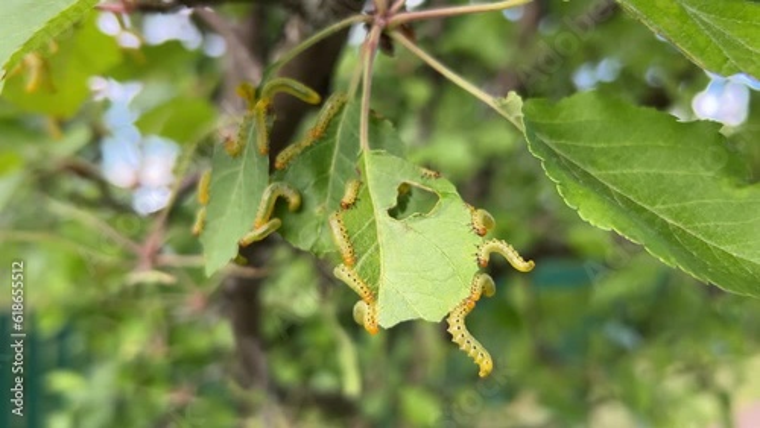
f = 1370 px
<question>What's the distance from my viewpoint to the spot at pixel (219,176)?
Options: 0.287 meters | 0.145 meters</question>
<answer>0.287 meters</answer>
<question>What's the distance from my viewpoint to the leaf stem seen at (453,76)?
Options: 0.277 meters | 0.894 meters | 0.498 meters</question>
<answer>0.277 meters</answer>
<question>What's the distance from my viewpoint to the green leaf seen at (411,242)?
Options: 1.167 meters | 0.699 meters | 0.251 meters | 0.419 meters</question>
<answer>0.251 meters</answer>
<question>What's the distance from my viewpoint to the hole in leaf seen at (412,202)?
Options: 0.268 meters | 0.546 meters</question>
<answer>0.268 meters</answer>
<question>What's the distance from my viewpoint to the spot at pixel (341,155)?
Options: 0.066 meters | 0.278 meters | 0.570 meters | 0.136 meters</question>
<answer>0.278 meters</answer>
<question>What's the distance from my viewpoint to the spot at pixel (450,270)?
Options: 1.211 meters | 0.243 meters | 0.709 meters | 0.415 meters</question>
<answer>0.243 meters</answer>
